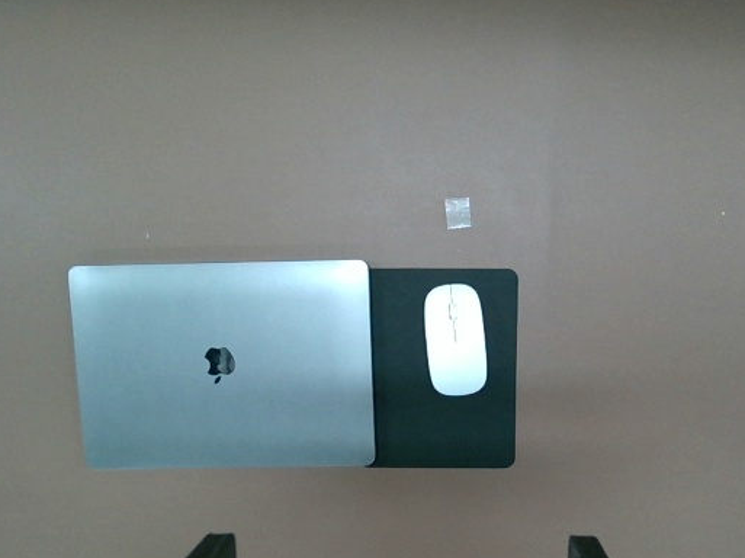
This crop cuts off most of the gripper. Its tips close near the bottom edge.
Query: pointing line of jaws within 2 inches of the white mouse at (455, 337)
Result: yep
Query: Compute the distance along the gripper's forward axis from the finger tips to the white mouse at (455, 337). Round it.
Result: around 41 centimeters
